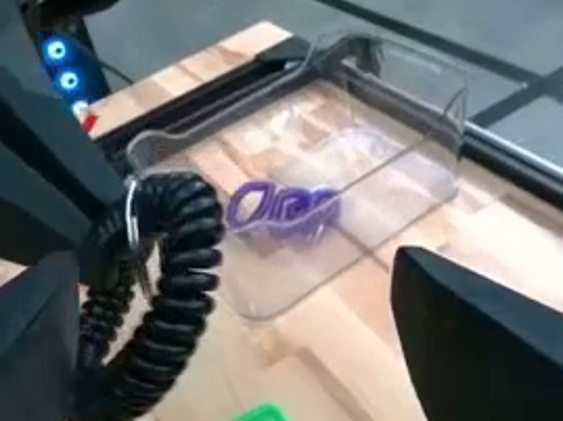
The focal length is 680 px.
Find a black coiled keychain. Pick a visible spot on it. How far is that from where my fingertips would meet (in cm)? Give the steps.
Where the fingertips would meet: pixel (251, 285), depth ≈ 10.9 cm
Black coiled keychain: pixel (126, 384), depth ≈ 12.5 cm
Forward = object depth − fingertip depth = 12.5 − 10.9 = 1.6 cm
Right of the fingertips ≈ -2.1 cm
Down from the fingertips ≈ 2.1 cm
Total distance = √(forward² + right² + down²) = √(1.6² + (-2.1)² + 2.1²) = 3.4 cm
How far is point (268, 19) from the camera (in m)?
3.01
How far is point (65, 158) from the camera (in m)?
0.14
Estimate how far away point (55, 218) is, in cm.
13.1
